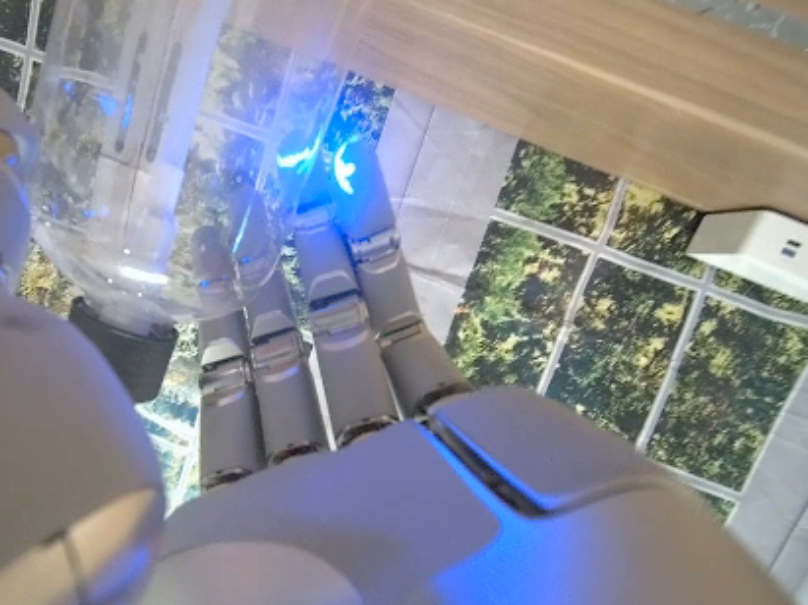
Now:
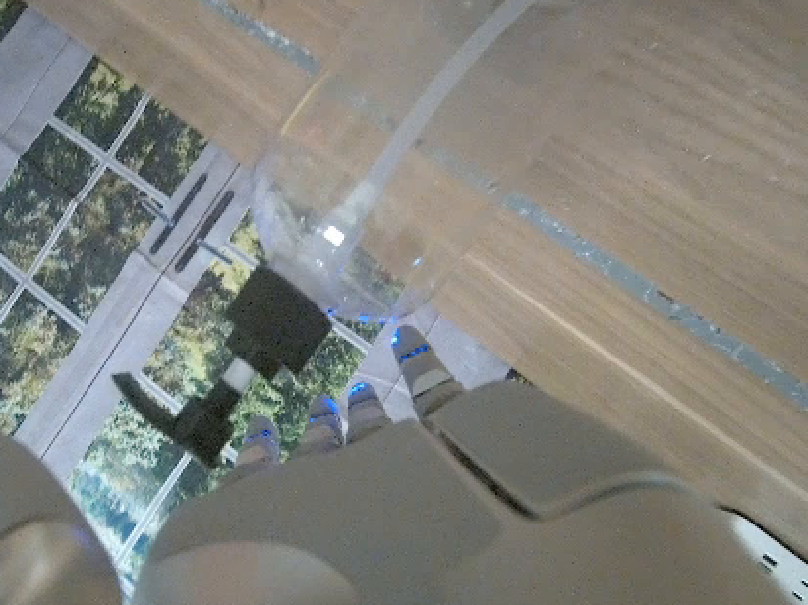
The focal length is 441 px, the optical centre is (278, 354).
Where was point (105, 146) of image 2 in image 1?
[20, 36]
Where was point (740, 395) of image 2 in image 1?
[773, 77]
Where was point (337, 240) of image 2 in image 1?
moved
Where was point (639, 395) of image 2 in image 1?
[660, 118]
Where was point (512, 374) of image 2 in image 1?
[520, 145]
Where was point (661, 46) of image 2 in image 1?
out of view
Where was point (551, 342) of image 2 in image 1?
[561, 92]
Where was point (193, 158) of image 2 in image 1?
[121, 15]
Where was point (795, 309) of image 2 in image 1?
out of view
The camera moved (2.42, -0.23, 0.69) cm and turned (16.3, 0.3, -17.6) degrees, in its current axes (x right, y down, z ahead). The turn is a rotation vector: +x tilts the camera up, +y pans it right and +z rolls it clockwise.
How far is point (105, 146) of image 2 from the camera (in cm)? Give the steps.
In image 1: (20, 36)
Lens distortion: small, but non-square pixels can throw off triangulation
Depth by eye ≈ 63.4 cm
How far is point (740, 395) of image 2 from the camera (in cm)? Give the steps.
In image 1: (773, 77)
Lens distortion: small, but non-square pixels can throw off triangulation
Depth by eye ≈ 28.8 cm
